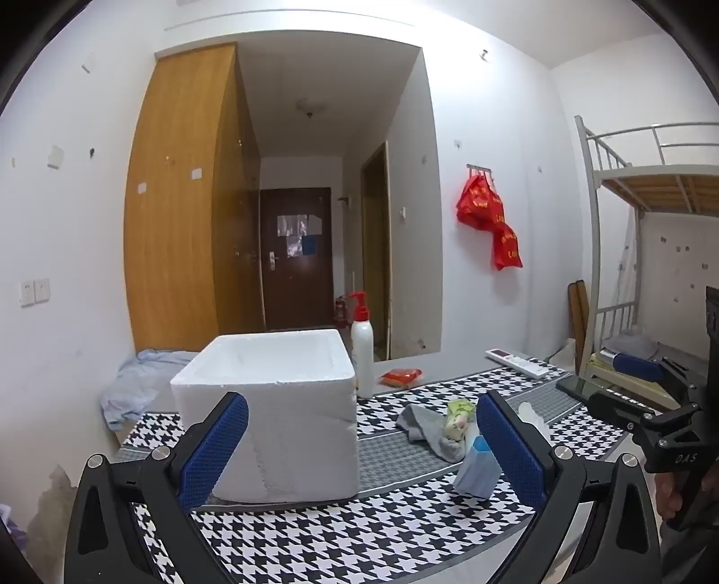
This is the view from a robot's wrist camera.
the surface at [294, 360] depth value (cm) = 38
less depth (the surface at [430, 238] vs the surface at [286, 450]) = surface at [286, 450]
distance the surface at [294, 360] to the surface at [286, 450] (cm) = 16
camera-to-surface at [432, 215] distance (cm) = 157
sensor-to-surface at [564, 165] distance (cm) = 168
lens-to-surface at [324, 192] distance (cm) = 375
